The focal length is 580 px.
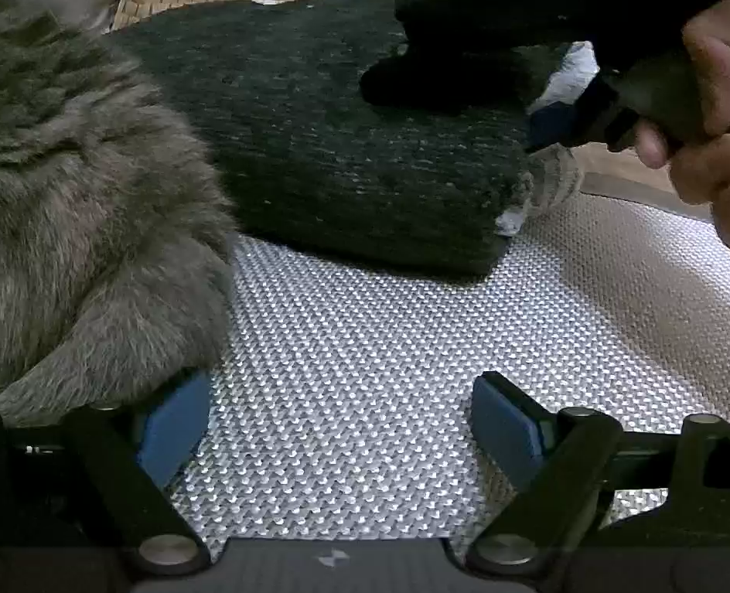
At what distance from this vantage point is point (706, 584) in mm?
51

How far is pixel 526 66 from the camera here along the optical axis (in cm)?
20.8

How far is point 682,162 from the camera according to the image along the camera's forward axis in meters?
0.158

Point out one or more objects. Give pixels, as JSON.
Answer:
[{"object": "pale woven sofa seat", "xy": [388, 335]}, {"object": "sweater", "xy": [318, 142]}]

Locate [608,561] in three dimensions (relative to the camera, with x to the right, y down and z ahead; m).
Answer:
(0.029, 0.033, 0.059)

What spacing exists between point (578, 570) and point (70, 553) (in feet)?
0.199

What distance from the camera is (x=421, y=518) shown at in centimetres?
13.9

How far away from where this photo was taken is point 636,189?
325 millimetres

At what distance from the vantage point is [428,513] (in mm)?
141

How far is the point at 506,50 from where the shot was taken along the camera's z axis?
20.3 centimetres

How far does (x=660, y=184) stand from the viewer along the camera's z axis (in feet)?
1.069

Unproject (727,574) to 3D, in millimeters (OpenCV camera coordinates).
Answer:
(43, 34, 52)
